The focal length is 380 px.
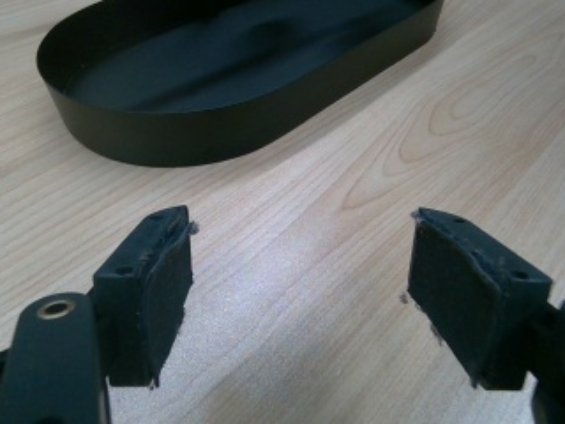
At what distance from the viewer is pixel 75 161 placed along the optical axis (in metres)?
0.185

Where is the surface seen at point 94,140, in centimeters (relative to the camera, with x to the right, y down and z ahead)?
(-9.1, -3.5, 18.1)

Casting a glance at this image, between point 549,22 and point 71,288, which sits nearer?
point 71,288

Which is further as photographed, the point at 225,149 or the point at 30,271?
the point at 225,149

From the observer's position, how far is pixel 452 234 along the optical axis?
0.275 feet

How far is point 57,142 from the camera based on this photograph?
0.194 meters

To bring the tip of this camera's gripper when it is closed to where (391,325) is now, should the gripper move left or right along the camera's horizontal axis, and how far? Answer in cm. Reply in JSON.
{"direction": "right", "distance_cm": 3.3}

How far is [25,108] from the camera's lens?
0.213 m

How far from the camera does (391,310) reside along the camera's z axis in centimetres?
13.8

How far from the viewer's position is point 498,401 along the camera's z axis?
0.119m

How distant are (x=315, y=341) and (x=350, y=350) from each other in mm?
12

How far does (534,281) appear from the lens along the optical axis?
0.066 metres

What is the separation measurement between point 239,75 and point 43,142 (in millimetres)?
119

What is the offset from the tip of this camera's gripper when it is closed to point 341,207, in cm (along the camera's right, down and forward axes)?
(2.1, -0.9, 5.6)

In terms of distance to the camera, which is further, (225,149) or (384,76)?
(384,76)

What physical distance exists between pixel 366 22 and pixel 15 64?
253 mm

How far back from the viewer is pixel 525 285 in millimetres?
66

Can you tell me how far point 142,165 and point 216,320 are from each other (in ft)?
0.296

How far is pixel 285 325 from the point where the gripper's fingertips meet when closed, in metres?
0.037

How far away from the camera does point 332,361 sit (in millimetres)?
125

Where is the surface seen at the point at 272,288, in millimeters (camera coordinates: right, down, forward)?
(-4, 28, 142)

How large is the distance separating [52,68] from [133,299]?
0.630 feet

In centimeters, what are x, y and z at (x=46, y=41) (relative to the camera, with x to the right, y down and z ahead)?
(-12.8, -9.3, 20.1)

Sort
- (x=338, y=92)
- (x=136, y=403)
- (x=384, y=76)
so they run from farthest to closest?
1. (x=384, y=76)
2. (x=338, y=92)
3. (x=136, y=403)

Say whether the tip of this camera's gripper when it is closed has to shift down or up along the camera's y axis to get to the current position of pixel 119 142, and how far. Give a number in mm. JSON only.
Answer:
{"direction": "up", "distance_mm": 40}

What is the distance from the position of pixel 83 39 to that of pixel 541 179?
265mm

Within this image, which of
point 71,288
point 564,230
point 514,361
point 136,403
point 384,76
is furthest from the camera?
point 384,76
